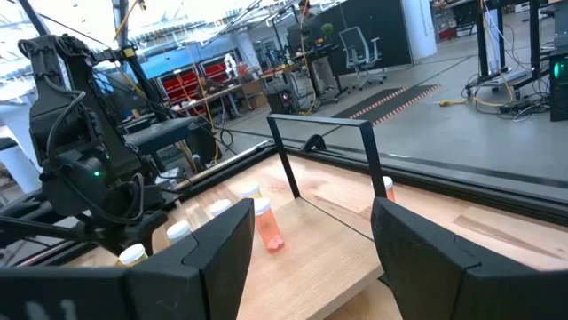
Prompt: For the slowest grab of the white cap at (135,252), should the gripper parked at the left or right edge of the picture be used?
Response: right

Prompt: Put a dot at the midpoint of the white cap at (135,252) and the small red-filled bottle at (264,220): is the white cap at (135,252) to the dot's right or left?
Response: left

